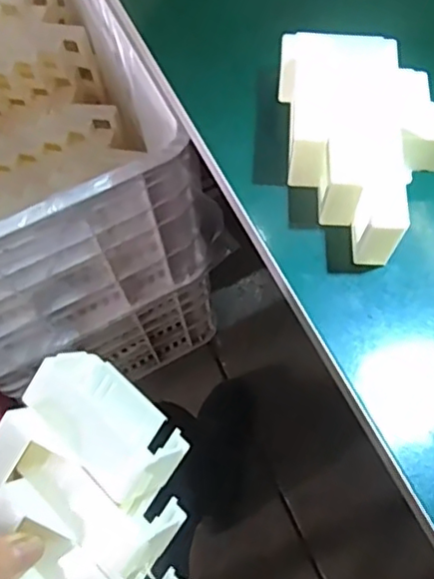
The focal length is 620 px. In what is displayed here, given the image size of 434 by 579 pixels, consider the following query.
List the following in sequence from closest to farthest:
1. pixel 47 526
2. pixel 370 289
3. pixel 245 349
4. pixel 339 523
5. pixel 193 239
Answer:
1. pixel 47 526
2. pixel 370 289
3. pixel 193 239
4. pixel 339 523
5. pixel 245 349

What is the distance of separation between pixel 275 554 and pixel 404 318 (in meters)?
0.714

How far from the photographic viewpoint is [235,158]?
1.399 ft

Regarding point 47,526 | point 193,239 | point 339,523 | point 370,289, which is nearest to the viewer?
point 47,526

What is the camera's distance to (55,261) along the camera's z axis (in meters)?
0.659

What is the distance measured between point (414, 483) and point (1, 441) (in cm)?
21.6

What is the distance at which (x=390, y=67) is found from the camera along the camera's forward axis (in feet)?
1.288

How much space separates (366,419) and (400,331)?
5.7 centimetres

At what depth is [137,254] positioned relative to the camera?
746 millimetres

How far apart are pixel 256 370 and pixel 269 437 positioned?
124 mm

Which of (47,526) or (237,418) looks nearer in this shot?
(47,526)

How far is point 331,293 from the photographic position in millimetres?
382

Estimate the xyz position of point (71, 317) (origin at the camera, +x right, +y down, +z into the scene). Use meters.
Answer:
(-0.184, 0.035, 0.807)

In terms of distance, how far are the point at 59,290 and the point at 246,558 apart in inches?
20.87

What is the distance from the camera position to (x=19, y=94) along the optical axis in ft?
2.828

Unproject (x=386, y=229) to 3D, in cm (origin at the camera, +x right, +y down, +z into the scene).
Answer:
(9.6, -3.4, 34.2)

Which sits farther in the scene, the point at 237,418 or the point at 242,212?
the point at 237,418

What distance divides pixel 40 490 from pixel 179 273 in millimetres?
546

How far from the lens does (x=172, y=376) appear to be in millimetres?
1149

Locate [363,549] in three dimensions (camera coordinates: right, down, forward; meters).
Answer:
(0.233, 0.408, 0.982)

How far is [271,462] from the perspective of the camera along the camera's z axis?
103.8 centimetres

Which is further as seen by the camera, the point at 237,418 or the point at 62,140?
the point at 237,418

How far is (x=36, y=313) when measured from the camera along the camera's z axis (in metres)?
0.747
